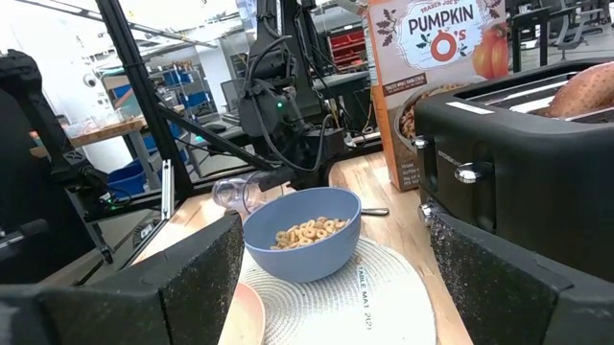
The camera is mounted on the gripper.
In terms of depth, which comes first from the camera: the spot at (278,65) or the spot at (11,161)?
the spot at (278,65)
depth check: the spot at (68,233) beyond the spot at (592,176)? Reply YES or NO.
YES
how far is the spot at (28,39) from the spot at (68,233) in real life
about 2.29 meters
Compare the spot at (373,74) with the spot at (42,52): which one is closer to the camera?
the spot at (373,74)
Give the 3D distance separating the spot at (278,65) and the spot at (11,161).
about 2.58 meters
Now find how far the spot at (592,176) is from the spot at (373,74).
about 0.35 meters
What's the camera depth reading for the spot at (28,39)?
about 3.29 meters
